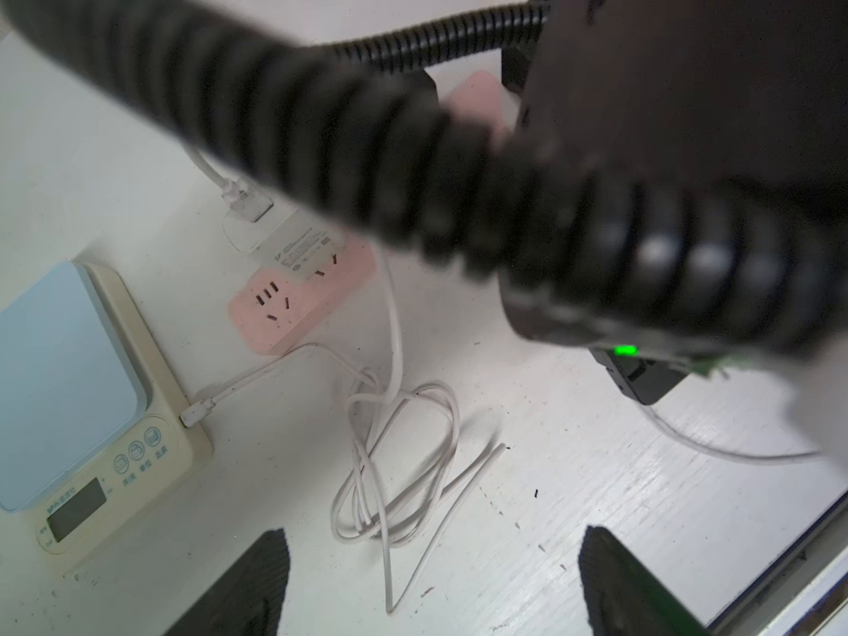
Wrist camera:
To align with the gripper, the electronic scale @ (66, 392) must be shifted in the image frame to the right.
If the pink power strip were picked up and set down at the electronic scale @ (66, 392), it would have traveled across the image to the left.
